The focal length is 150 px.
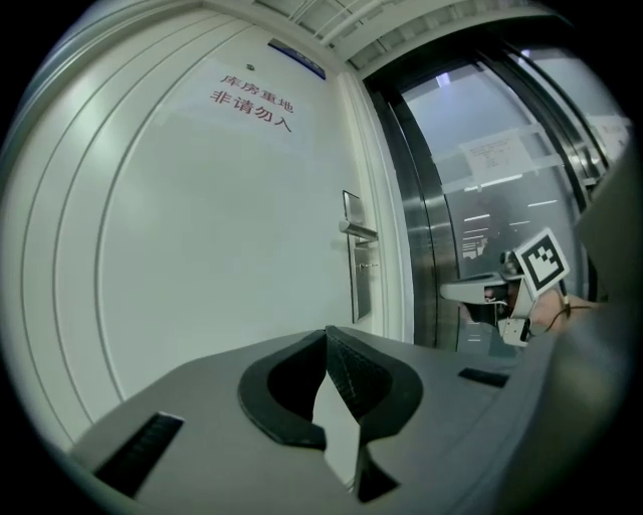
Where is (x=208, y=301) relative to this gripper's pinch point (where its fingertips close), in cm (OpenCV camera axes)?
(-15.5, 0.6, 5.2)

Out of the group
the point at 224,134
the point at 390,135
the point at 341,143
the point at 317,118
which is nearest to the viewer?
the point at 224,134

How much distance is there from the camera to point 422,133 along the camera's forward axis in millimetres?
651

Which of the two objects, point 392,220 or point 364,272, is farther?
point 392,220

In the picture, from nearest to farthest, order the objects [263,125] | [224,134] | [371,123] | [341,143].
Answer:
[224,134], [263,125], [341,143], [371,123]

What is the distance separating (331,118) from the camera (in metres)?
0.407

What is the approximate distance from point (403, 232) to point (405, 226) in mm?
54

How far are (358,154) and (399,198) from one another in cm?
28.9

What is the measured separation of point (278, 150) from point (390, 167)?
57.3 cm

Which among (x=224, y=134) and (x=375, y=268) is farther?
(x=375, y=268)

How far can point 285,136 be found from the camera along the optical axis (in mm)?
276

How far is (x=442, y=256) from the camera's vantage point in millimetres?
595

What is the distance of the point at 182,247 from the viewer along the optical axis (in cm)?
14.8

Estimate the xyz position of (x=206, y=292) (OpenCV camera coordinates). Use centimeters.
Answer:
(-14.9, 4.7, 16.2)

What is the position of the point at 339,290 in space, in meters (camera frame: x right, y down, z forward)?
(0.033, 0.076, 0.322)

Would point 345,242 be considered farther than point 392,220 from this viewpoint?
No

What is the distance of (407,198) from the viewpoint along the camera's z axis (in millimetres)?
637

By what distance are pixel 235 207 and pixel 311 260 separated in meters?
0.158

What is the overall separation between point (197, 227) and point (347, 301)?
31.1 cm

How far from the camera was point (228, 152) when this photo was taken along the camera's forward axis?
7.65 inches

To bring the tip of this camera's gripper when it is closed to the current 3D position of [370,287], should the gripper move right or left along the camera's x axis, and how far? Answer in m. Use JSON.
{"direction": "right", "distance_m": 0.116}

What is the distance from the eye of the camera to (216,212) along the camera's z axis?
0.593 feet

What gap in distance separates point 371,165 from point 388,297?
42.2 cm

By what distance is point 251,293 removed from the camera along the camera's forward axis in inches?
7.95

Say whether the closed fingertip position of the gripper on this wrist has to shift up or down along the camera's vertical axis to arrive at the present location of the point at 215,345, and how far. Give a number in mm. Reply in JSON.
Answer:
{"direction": "down", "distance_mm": 65}

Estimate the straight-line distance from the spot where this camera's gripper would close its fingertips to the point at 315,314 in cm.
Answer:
17.4

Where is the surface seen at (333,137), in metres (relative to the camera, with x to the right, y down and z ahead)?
(0.028, -0.360, 0.392)
